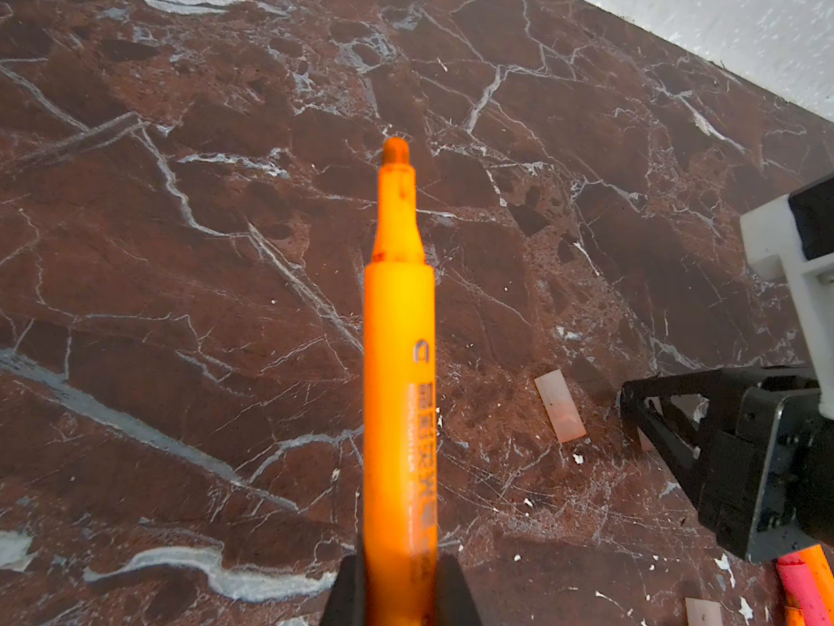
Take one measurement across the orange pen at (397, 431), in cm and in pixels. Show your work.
True size ≈ 1.3 cm
Opposite edges: (365, 431), (435, 431)
Size in pixels = 435 - 365 = 70 px
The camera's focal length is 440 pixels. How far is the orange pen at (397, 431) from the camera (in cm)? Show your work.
Depth = focal length * true size / size in pixels = 440 * 1.3 / 70 = 8.2 cm
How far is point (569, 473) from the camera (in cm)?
24.5
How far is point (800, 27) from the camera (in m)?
0.489
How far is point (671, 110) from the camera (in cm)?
41.9
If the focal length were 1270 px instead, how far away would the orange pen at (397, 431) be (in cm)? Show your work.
Depth = focal length * true size / size in pixels = 1270 * 1.3 / 70 = 23.6 cm
